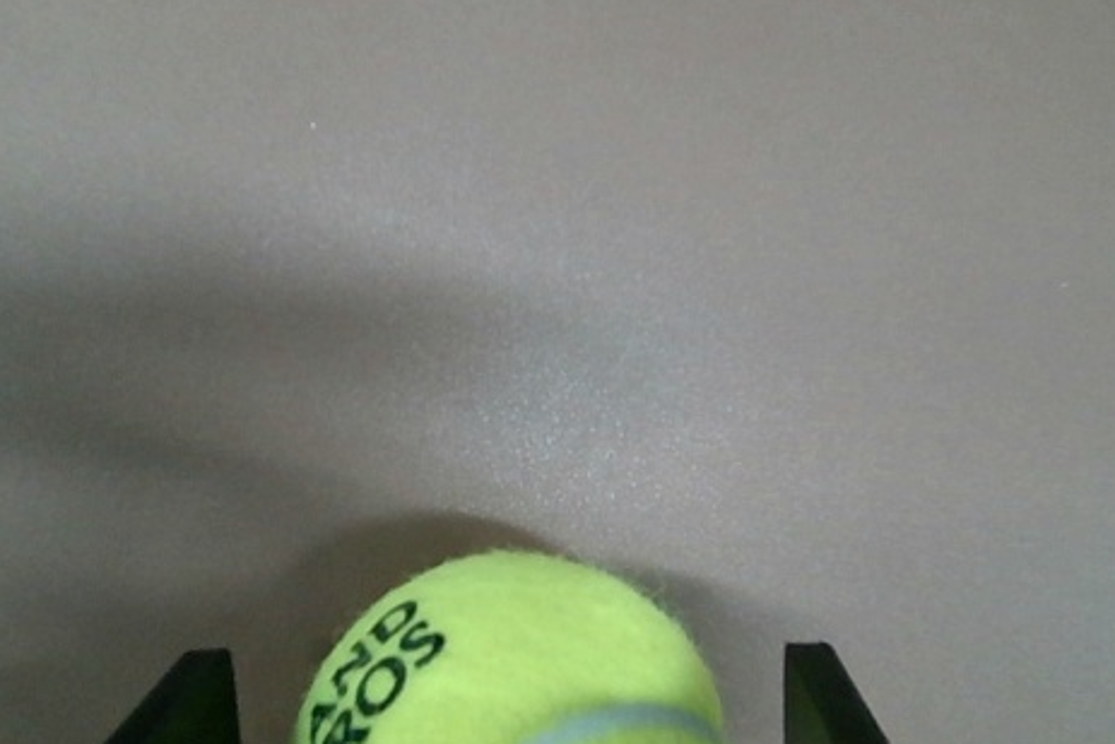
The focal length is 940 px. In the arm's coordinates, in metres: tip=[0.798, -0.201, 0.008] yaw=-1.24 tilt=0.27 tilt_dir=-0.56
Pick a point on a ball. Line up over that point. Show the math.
Ball: at (511, 735)
Spot straight below the gripper: (513, 677)
Error right in the picture ≈ -0.006 m
Error up in the picture ≈ 0.006 m (measured parallel to the ground, though from here the point appears below the landing spot)
Picture right, in the arm's axes = (cos(yaw), sin(yaw)) = (cos(-1.24), sin(-1.24)) = (0.325, -0.946)
Picture up, in the arm's axes = (-sin(yaw), cos(yaw)) = (0.946, 0.325)
Move = error right · picture right + error up · picture up = -0.006 · (0.325, -0.946) + 0.006 · (0.946, 0.325) = (0.004, 0.008) m
New position = tip + move = (0.798, -0.201) + (0.004, 0.008) = (0.802, -0.193) m
Distance to move = √(0.004² + 0.008²) = 0.009 m
Lined up to begin with (within 0.02 m)? 0.009 < 0.02, so yes
